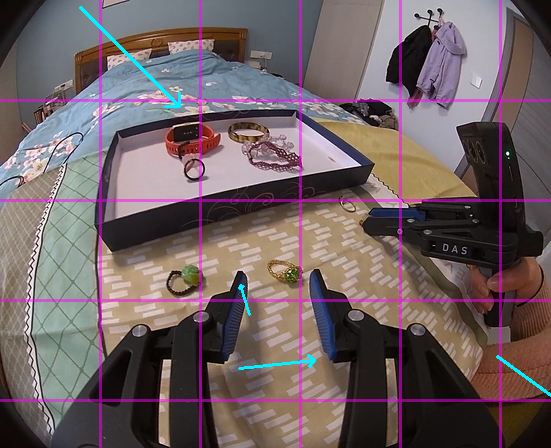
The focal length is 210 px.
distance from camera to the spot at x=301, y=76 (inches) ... 88.1
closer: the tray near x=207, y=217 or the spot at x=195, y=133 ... tray near x=207, y=217
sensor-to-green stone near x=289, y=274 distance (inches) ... 5.8
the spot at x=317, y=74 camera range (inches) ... 80.2
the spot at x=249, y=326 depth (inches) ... 4.8
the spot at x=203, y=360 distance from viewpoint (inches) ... 2.3
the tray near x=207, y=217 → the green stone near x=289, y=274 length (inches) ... 3.1
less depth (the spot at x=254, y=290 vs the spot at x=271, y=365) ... spot at x=271, y=365
